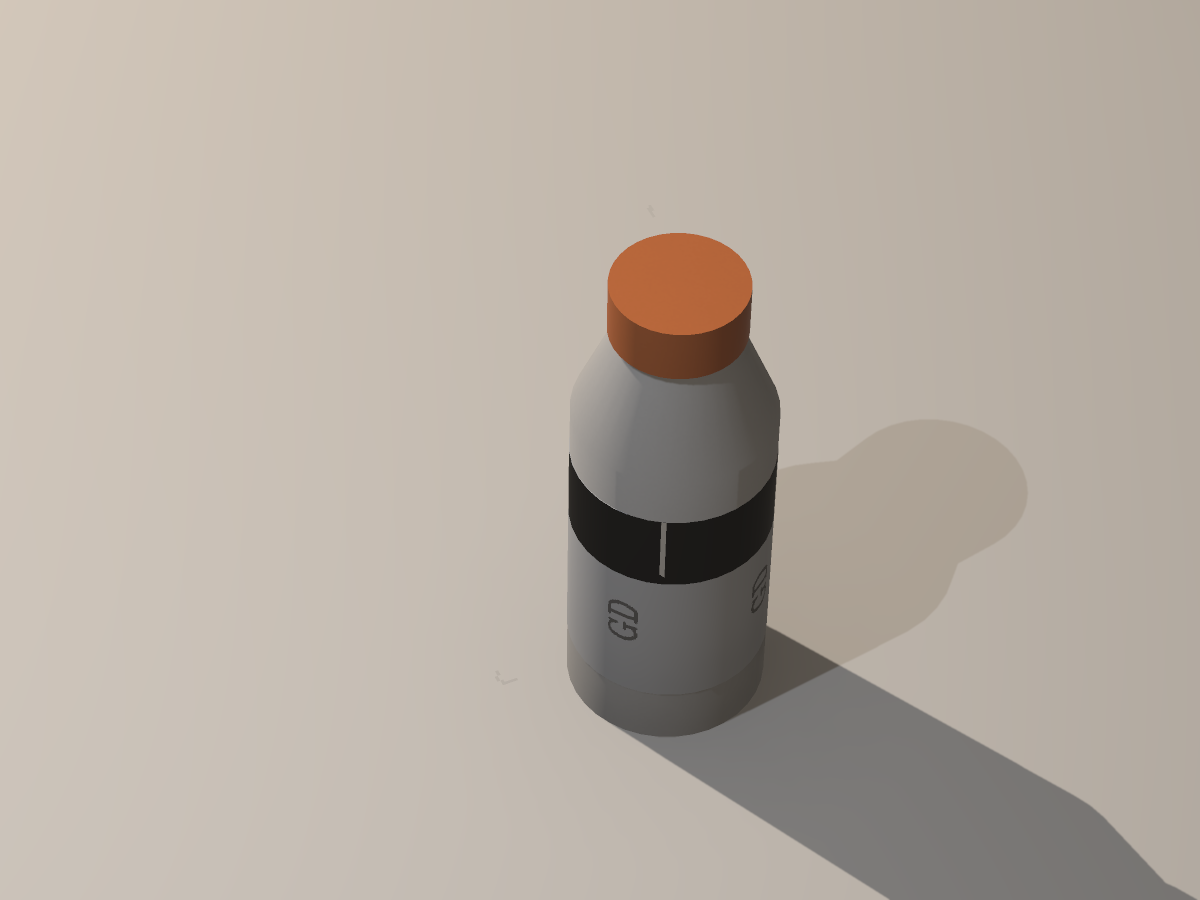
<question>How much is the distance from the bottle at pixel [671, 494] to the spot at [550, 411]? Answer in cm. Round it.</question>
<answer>13</answer>
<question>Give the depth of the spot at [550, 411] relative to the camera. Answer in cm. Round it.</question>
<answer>97</answer>
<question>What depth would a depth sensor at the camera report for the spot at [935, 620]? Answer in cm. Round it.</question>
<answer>93</answer>
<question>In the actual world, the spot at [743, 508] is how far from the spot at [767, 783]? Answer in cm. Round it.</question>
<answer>7</answer>
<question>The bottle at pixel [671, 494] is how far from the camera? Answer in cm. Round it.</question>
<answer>84</answer>
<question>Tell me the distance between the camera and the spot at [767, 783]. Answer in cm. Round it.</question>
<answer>89</answer>
